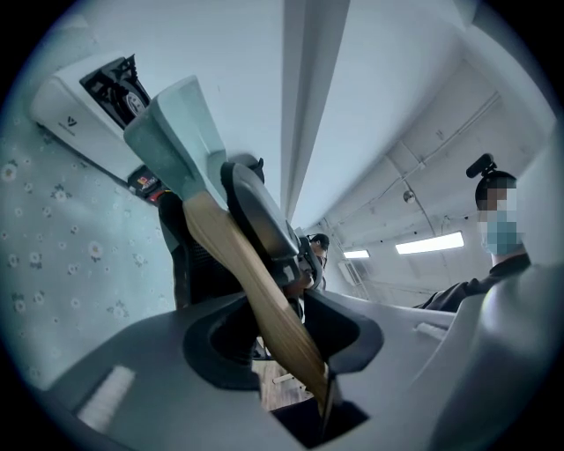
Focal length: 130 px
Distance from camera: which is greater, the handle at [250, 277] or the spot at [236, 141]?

the spot at [236, 141]

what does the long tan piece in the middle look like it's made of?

wood

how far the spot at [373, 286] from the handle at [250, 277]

5.502m

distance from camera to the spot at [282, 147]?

0.842m

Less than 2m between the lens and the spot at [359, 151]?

yes

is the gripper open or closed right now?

looks closed on the tan handle

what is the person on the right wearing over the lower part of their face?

a light blue face mask

